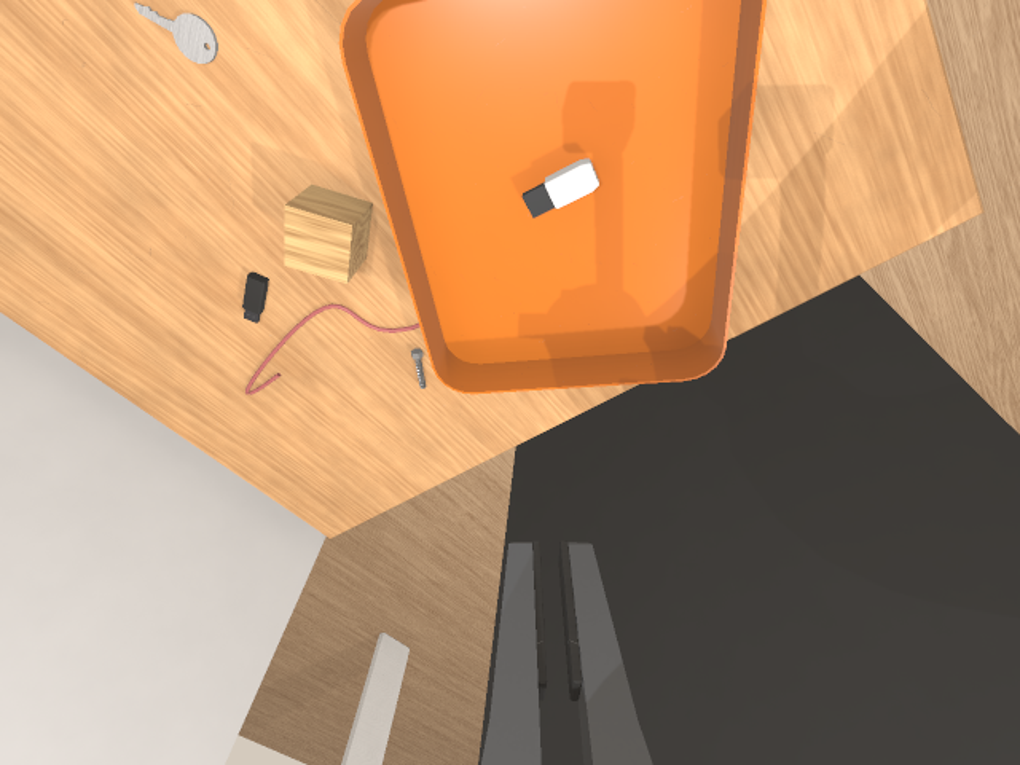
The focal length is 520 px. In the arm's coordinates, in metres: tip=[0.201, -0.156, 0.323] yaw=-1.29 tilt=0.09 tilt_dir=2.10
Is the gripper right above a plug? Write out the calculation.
Plug: pixel (561, 187)
Going straight down, the gripper lands at: (562, 189)
Offset right in the picture ≈ -0.001 m
Offset up in the picture ≈ 0.001 m
Picture right, in the arm's axes = (cos(yaw), sin(yaw)) = (cos(-1.29), sin(-1.29)) = (0.277, -0.961)
Picture up, in the arm's axes = (-sin(yaw), cos(yaw)) = (0.961, 0.277)
Move = offset right * picture right + offset up * picture up = -0.001 * (0.277, -0.961) + 0.001 * (0.961, 0.277) = (0.001, 0.001) m
New position = tip + move = (0.201, -0.156) + (0.001, 0.001) = (0.202, -0.155) m
Distance to move = sqrt(0.001^2 + 0.001^2) = 0.001 m
Lined up (within 0.02 m)? 0.001 < 0.02, so yes
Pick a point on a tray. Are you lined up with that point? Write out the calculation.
Tray: pixel (523, 120)
Going straight down, the gripper lands at: (562, 189)
Offset right in the picture ≈ -0.029 m
Offset up in the picture ≈ 0.037 m
Picture right, in the arm's axes = (cos(yaw), sin(yaw)) = (cos(-1.29), sin(-1.29)) = (0.277, -0.961)
Picture up, in the arm's axes = (-sin(yaw), cos(yaw)) = (0.961, 0.277)
Move = offset right * picture right + offset up * picture up = -0.029 * (0.277, -0.961) + 0.037 * (0.961, 0.277) = (0.028, 0.038) m
New position = tip + move = (0.201, -0.156) + (0.028, 0.038) = (0.229, -0.118) m
Distance to move = sqrt(0.028^2 + 0.038^2) = 0.047 m
Lined up (within 0.02 m)? 0.047 >= 0.02, so no
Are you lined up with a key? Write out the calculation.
Key: pixel (187, 34)
Going straight down, the gripper lands at: (562, 189)
Offset right in the picture ≈ -0.242 m
Offset up in the picture ≈ 0.082 m
Picture right, in the arm's axes = (cos(yaw), sin(yaw)) = (cos(-1.29), sin(-1.29)) = (0.277, -0.961)
Picture up, in the arm's axes = (-sin(yaw), cos(yaw)) = (0.961, 0.277)
Move = offset right * picture right + offset up * picture up = -0.242 * (0.277, -0.961) + 0.082 * (0.961, 0.277) = (0.012, 0.255) m
New position = tip + move = (0.201, -0.156) + (0.012, 0.255) = (0.213, 0.099) m
Distance to move = sqrt(0.012^2 + 0.255^2) = 0.255 m
Lined up (within 0.02 m)? 0.255 >= 0.02, so no
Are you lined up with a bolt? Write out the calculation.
Bolt: pixel (419, 370)
Going straight down, the gripper lands at: (562, 189)
Offset right in the picture ≈ -0.118 m
Offset up in the picture ≈ -0.167 m
Picture right, in the arm's axes = (cos(yaw), sin(yaw)) = (cos(-1.29), sin(-1.29)) = (0.277, -0.961)
Picture up, in the arm's axes = (-sin(yaw), cos(yaw)) = (0.961, 0.277)
Move = offset right * picture right + offset up * picture up = -0.118 * (0.277, -0.961) + (-0.167) * (0.961, 0.277) = (-0.193, 0.067) m
New position = tip + move = (0.201, -0.156) + (-0.193, 0.067) = (0.008, -0.089) m
Distance to move = sqrt((-0.193)^2 + 0.067^2) = 0.204 m
Lined up (within 0.02 m)? 0.204 >= 0.02, so no
